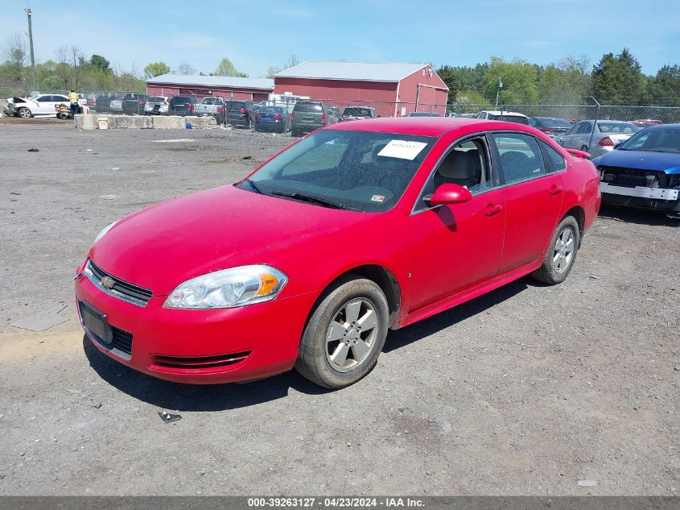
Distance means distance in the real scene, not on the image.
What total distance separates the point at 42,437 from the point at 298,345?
1.48m

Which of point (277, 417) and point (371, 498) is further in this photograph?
point (277, 417)

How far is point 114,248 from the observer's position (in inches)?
142

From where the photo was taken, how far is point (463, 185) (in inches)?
175

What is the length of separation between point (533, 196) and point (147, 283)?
345 centimetres

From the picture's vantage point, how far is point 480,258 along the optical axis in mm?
4520

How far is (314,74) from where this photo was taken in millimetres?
60438

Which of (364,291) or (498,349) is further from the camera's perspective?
(498,349)

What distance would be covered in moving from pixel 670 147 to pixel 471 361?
308 inches

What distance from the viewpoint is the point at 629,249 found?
25.5ft

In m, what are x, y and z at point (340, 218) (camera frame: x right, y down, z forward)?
(0.00, -0.24, 3.69)

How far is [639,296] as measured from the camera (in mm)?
5789

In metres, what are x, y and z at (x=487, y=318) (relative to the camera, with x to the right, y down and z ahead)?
(1.32, 0.57, 5.04)

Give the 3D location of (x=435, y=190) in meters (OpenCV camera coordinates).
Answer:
(0.70, -0.47, 4.11)

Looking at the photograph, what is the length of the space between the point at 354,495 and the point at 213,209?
2188mm

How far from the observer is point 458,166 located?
14.7ft

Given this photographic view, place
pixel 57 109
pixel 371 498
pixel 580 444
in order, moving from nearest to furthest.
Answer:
1. pixel 371 498
2. pixel 580 444
3. pixel 57 109

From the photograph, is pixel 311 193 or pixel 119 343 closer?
pixel 119 343

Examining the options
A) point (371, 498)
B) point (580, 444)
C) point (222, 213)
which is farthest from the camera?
point (222, 213)

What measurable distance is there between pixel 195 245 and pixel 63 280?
2.79 meters

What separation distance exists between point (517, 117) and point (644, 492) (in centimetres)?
2153

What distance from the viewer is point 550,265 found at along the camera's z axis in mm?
5688

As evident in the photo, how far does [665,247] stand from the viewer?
7.90 m
